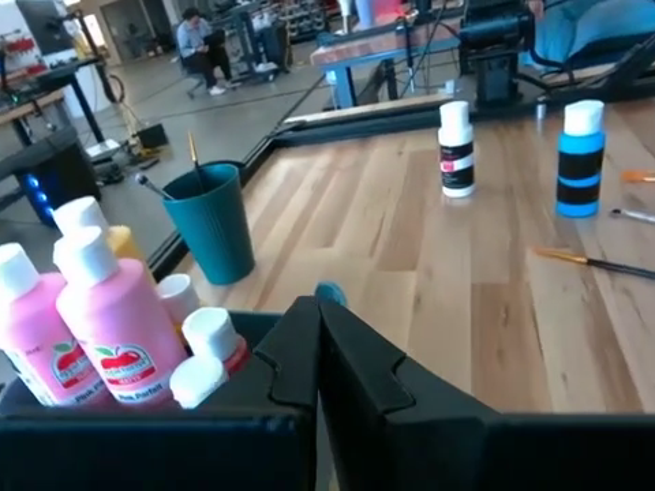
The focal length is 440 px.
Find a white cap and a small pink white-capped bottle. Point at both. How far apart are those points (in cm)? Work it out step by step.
White cap: at (6, 274), depth ≈ 23.0 cm
Small pink white-capped bottle: at (108, 304), depth ≈ 22.1 cm
Gap across the image ≈ 5.9 cm
Depth gap = 23.0 - 22.1 = 0.9 cm
Total distance = sqrt(gap across the image^2 + depth gap^2) = sqrt(5.9^2 + 0.9^2) = 6.0 cm
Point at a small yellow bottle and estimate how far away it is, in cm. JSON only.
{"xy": [78, 213], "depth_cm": 26.6}
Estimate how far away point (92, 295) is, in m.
0.223
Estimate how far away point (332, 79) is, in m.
1.780
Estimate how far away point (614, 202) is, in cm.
40.7
